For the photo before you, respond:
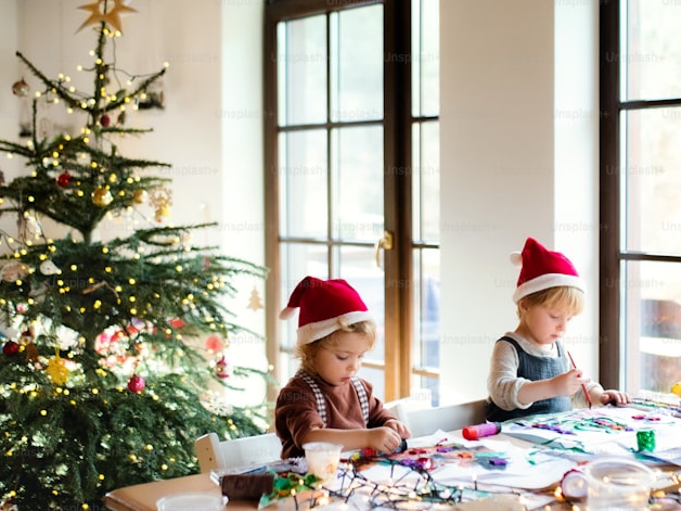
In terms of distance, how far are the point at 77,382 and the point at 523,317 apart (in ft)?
5.00

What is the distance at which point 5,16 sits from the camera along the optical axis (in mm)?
6133

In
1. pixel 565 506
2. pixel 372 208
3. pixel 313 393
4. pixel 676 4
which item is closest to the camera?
pixel 565 506

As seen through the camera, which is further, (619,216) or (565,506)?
(619,216)

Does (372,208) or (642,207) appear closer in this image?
(642,207)

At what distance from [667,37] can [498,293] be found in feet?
3.28

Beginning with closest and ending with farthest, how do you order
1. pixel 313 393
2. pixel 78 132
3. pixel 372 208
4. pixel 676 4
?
pixel 313 393 → pixel 676 4 → pixel 372 208 → pixel 78 132

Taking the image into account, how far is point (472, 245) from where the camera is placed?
12.0 ft

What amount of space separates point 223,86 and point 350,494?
125 inches

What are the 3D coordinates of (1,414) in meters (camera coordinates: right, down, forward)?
(-1.04, 0.49, 3.33)

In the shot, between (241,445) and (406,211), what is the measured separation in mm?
2101

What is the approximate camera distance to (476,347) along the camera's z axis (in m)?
3.68

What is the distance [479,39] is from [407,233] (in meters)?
0.95

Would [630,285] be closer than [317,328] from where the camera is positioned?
No

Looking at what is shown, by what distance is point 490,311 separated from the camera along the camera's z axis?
361 centimetres

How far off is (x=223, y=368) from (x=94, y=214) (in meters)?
0.67

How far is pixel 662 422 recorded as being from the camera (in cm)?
242

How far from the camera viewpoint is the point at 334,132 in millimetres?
4601

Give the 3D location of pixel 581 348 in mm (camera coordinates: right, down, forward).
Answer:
(799, 309, 3473)

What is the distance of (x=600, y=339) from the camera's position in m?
3.52

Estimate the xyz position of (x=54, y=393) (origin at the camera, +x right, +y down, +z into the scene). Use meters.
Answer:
(-0.87, 0.42, 3.29)

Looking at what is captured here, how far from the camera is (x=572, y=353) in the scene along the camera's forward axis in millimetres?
3432

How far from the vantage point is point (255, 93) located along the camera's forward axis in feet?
16.2
